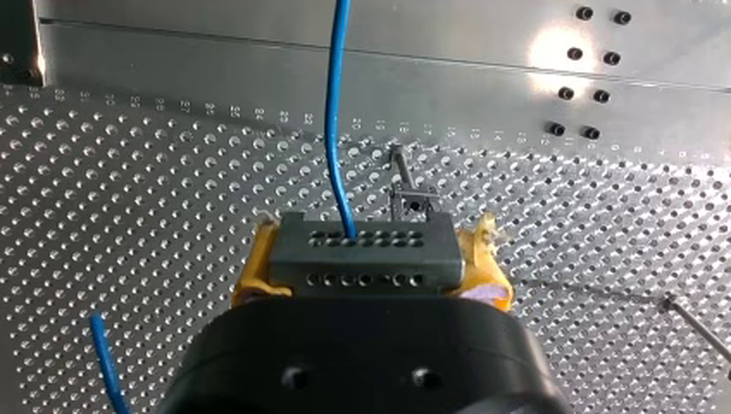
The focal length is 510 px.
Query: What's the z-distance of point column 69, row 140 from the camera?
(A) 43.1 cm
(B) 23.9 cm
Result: A
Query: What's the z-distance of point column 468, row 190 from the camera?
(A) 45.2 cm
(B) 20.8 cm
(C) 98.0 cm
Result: A
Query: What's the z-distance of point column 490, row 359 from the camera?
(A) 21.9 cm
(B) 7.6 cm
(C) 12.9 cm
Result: B
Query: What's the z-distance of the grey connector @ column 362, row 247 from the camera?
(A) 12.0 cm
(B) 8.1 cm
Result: A
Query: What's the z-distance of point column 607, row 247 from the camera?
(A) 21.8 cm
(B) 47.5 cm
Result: B
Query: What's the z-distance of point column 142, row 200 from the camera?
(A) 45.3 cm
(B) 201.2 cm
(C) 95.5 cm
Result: A
